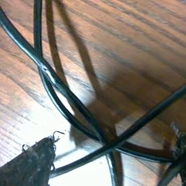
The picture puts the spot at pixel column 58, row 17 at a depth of 10.7cm.
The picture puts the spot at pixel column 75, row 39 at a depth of 10.6cm.
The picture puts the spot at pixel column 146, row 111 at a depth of 10.0cm.
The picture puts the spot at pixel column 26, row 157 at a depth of 7.5cm.
